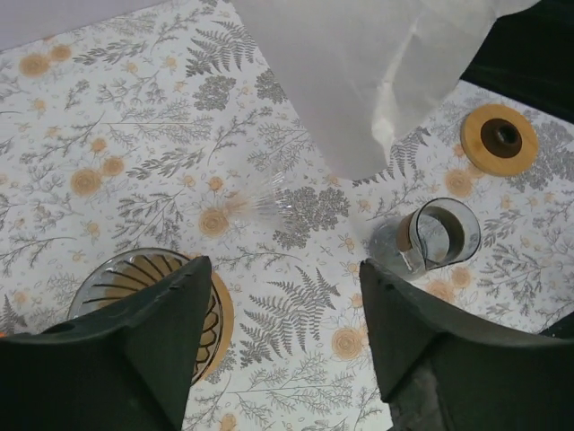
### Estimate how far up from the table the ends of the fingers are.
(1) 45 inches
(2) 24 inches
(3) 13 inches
(3)

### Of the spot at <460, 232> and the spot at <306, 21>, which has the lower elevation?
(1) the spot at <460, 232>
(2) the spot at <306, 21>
(1)

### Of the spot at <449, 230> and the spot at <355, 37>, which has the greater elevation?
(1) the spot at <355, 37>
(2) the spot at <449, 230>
(1)

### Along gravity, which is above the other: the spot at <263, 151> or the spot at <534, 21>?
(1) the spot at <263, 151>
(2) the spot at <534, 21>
(2)

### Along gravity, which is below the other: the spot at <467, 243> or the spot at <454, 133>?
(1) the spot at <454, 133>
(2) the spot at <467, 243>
(1)

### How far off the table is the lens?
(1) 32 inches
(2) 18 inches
(2)

